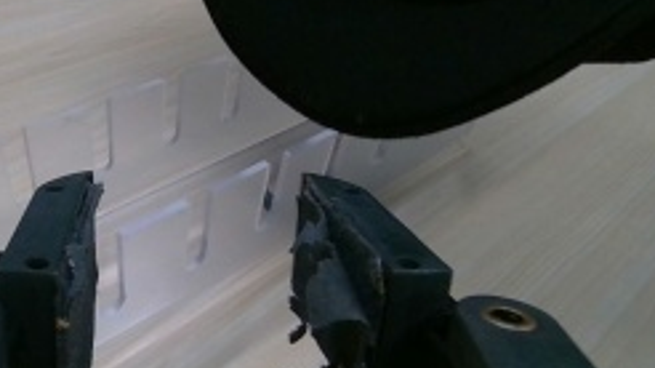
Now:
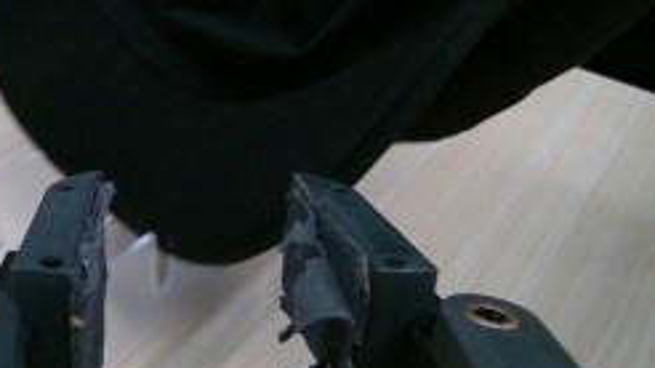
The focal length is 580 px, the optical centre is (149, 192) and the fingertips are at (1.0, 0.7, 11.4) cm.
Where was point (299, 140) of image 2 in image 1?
[490, 45]
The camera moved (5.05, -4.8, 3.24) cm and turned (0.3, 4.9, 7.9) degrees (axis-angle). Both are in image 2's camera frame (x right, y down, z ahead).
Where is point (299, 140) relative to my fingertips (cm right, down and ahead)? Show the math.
In image 1: (490, 45)
Lens distortion: small
With the camera's turn undone = (490, 45) rotated by (-0.3, -4.9, -7.9) degrees = (404, 14)
Disparity in y = 14 − 140 = -126 px
Pixels from centre = 14 − 192 = -178 px
Depth = (focal length × move down − pixels from centre × move ahead) ÷ disparity = (580 × (-4.8) − (-178) × 3.24) ÷ (-126) = (-2784 − (-576.72)) ÷ (-126) = -2207.28 ÷ (-126) = 17.5 cm
Right of the camera = (x − centre x) × depth ÷ focal length = (299 − 149) × 17.5 ÷ 580 = 4.5 cm
Down from the camera = (y − centre y) × depth ÷ focal length = (140 − 192) × 17.5 ÷ 580 = -1.6 cm
Offset = (right, down, depth) − fingertips = (4.5, -1.6, 17.5) − (1.0, 0.7, 11.4) = (3.5, -2.3, 6.1) cm
Would the fingertips close on that exact spot? no
